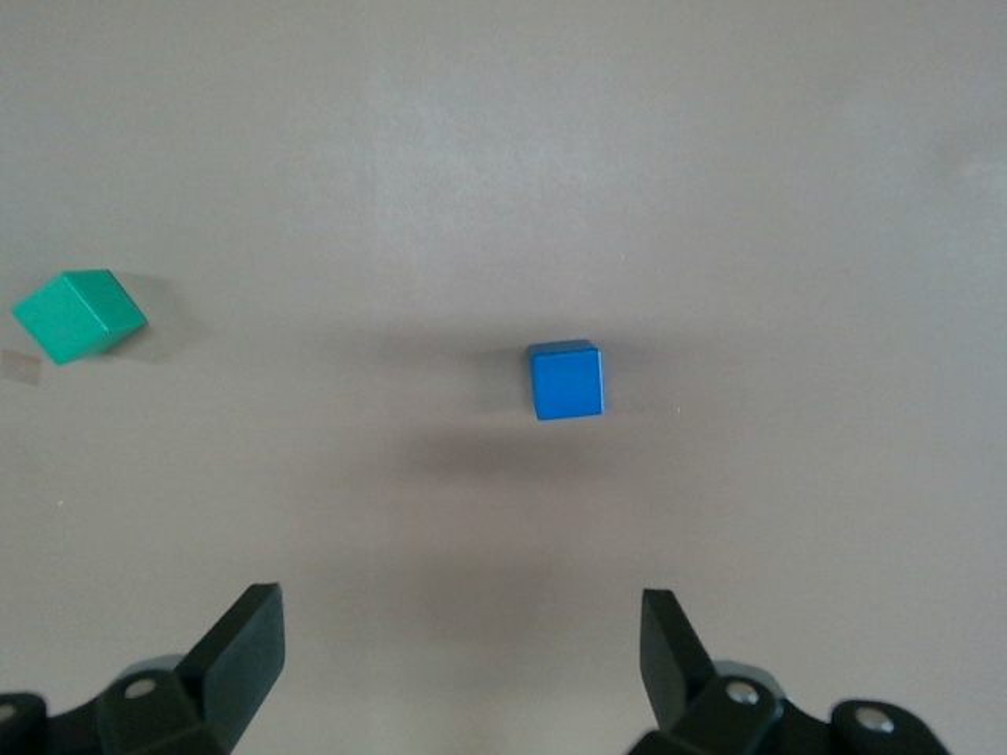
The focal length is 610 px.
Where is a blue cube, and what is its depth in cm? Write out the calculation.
Location: (568, 386)
Opposite edges: (563, 341), (572, 418)
Apparent size = √((572 − 563)² + (418 − 341)²) = 78 px
True size ≈ 5.8 cm
Distance from the camera = focal length × true size / apparent size = 610 × 5.8 / 78 = 45.4 cm
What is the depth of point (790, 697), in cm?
56.7
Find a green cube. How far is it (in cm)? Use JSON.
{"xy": [82, 313], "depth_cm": 42.1}
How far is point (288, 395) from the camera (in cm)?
49.0
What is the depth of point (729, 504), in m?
0.521
